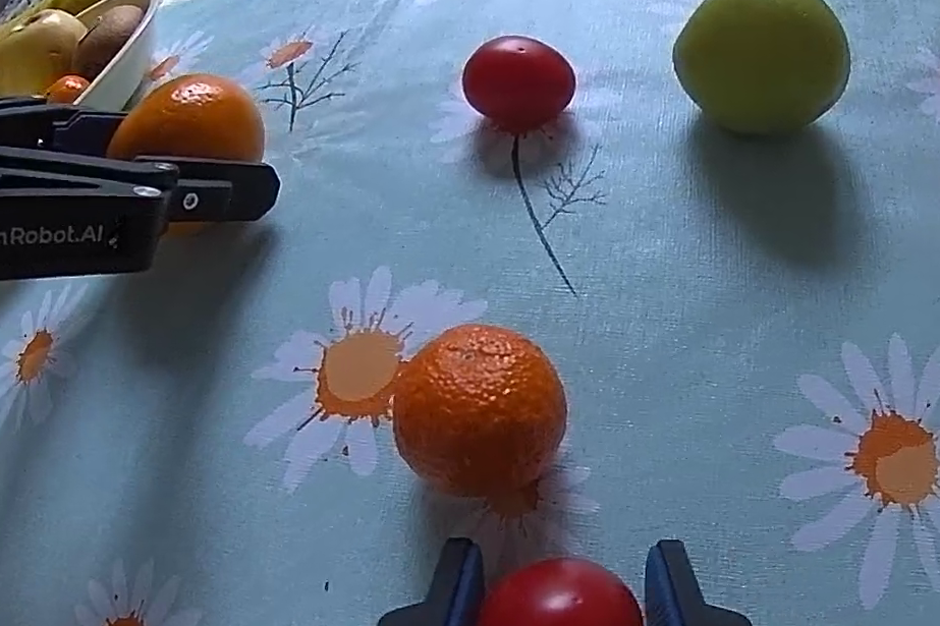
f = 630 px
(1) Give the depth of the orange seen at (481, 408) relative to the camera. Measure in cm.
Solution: 11.5 cm
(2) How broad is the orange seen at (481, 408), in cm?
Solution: 3.5 cm
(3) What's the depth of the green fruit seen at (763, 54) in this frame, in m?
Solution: 0.143 m
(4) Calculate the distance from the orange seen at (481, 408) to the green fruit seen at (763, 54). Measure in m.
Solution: 0.121 m
